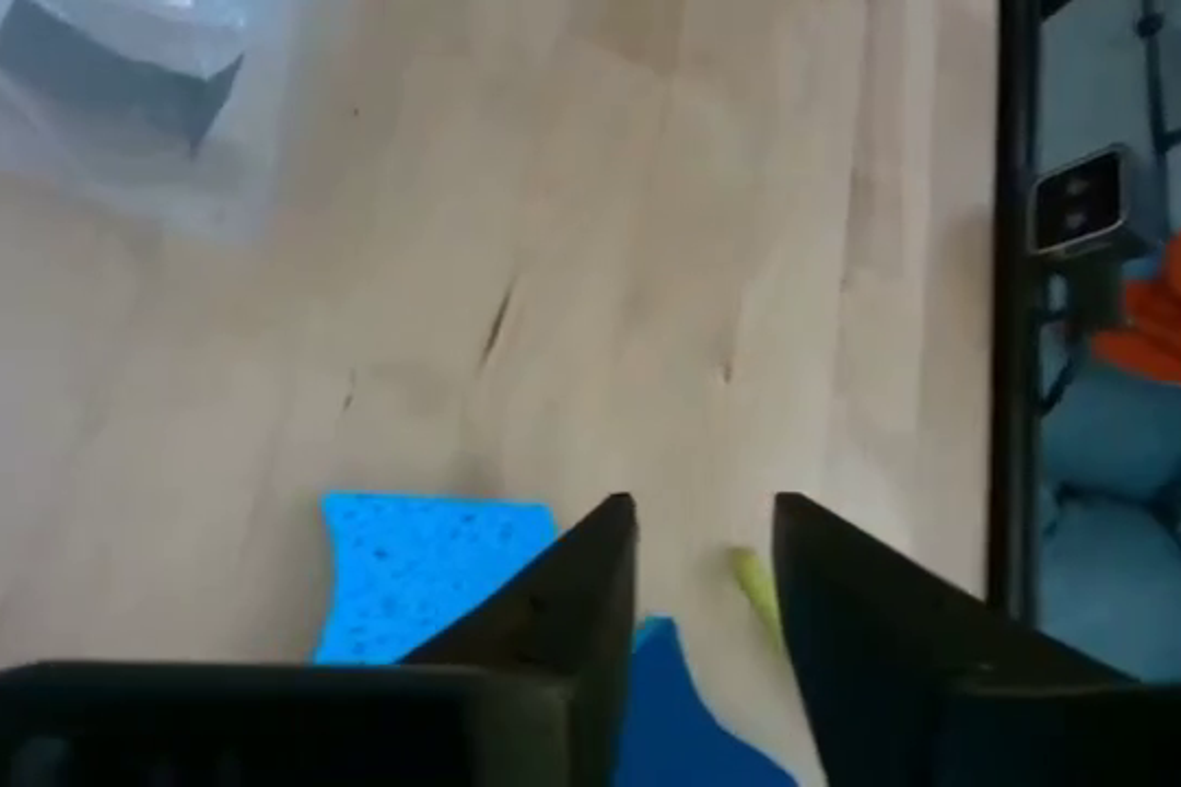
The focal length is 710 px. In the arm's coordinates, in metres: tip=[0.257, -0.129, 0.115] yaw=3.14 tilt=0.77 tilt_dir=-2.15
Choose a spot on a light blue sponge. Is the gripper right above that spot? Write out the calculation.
Light blue sponge: at (425, 573)
Going straight down, the gripper lands at: (461, 563)
Gap right in the picture: about -0.014 m
Gap up in the picture: about -0.004 m
Picture right, in the arm's axes = (cos(yaw), sin(yaw)) = (cos(3.14), sin(3.14)) = (-1.000, 0.002)
Picture up, in the arm's axes = (-sin(yaw), cos(yaw)) = (-0.002, -1.000)
Move = gap right * picture right + gap up * picture up = -0.014 * (-1.000, 0.002) + (-0.004) * (-0.002, -1.000) = (0.014, 0.004) m
Target = tip + move = (0.257, -0.129) + (0.014, 0.004) = (0.271, -0.125) m
Distance to move = sqrt(0.014^2 + 0.004^2) = 0.015 m
Lined up (within 0.02 m)? 0.015 < 0.02, so yes
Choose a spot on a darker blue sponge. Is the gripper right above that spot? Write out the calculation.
Darker blue sponge: at (674, 711)
Going straight down, the gripper lands at: (461, 563)
Gap right in the picture: about 0.070 m
Gap up in the picture: about -0.046 m
Picture right, in the arm's axes = (cos(yaw), sin(yaw)) = (cos(3.14), sin(3.14)) = (-1.000, 0.002)
Picture up, in the arm's axes = (-sin(yaw), cos(yaw)) = (-0.002, -1.000)
Move = gap right * picture right + gap up * picture up = 0.070 * (-1.000, 0.002) + (-0.046) * (-0.002, -1.000) = (-0.070, 0.046) m
Target = tip + move = (0.257, -0.129) + (-0.070, 0.046) = (0.187, -0.083) m
Distance to move = sqrt((-0.070)^2 + 0.046^2) = 0.084 m
Lined up (within 0.02 m)? 0.084 >= 0.02, so no
